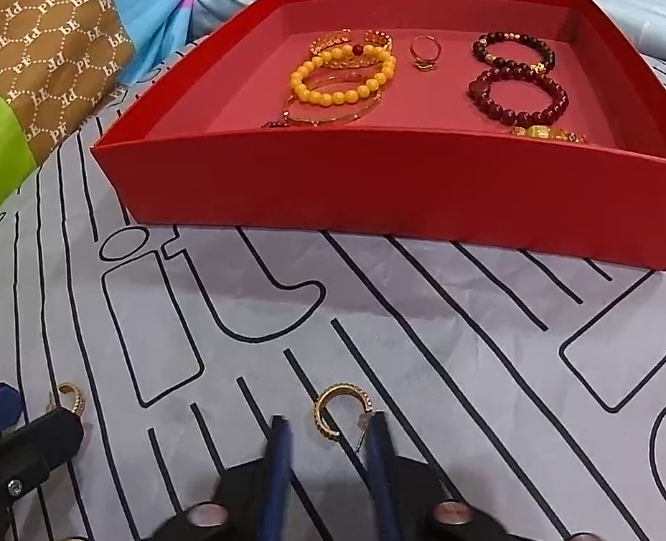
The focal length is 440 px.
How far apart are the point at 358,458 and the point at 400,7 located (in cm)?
32.0

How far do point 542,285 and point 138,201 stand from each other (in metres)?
0.172

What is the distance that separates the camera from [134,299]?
17.4 cm

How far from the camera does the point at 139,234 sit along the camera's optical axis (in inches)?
7.90

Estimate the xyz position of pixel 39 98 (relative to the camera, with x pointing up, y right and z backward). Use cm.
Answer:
(14.5, -23.2, -28.1)

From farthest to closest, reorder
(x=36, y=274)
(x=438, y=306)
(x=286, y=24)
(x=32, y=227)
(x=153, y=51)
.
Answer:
(x=153, y=51) > (x=286, y=24) > (x=32, y=227) > (x=36, y=274) > (x=438, y=306)

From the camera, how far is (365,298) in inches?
6.08

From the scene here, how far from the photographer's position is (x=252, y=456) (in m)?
0.124

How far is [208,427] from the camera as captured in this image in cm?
13.3

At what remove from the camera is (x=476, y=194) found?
0.142m

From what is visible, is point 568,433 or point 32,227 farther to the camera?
point 32,227

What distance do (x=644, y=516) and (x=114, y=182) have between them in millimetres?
237

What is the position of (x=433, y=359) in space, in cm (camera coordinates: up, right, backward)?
(-2.7, 3.2, -13.5)

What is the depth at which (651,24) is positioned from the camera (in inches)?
9.87

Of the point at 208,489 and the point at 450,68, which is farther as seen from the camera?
the point at 450,68

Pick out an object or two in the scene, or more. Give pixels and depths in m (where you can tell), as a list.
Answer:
- ring [425, 49]
- orange bead bracelet [343, 78]
- red tray [397, 190]: 0.151 m

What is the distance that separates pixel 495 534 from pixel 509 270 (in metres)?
0.104

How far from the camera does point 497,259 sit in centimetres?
15.5
